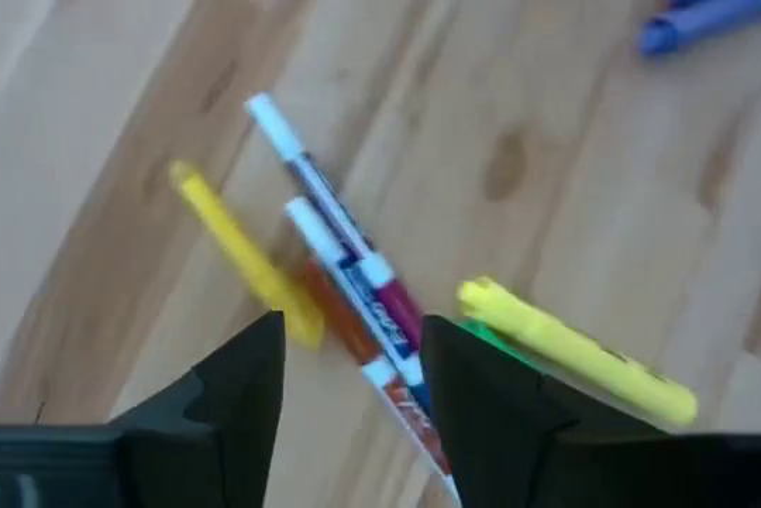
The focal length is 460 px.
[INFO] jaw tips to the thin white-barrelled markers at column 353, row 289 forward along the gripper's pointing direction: 0.072 m.
